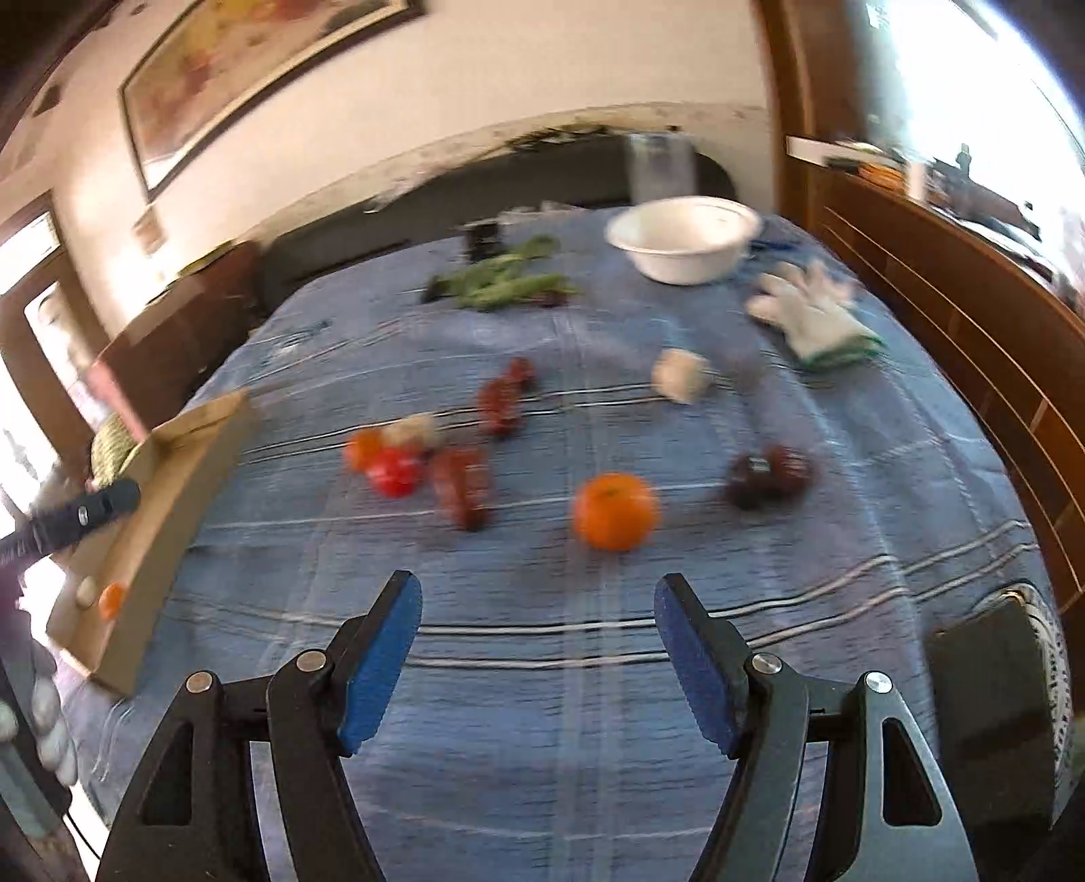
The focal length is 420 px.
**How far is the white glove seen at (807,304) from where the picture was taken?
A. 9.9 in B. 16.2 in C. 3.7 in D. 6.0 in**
A

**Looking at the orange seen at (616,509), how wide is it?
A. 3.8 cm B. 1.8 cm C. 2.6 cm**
A

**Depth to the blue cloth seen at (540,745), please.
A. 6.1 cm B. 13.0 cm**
B

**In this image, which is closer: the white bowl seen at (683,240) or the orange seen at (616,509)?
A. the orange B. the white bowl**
A

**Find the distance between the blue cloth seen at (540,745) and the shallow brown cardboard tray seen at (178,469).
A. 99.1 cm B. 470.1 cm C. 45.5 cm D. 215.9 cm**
C

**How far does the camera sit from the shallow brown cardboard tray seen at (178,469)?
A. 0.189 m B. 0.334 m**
B

